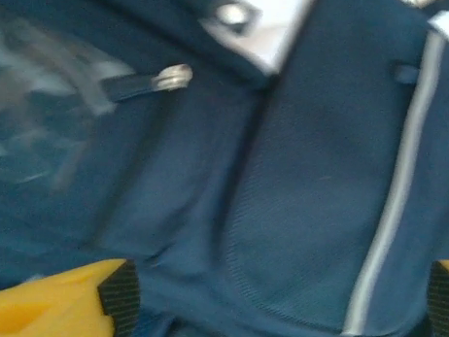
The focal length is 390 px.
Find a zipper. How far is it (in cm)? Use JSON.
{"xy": [360, 304], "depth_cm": 23.9}
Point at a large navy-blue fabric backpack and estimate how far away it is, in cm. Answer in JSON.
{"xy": [206, 103], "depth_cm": 22.2}
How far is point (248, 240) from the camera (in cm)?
21.5
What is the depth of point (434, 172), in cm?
27.5
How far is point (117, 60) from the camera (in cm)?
21.1
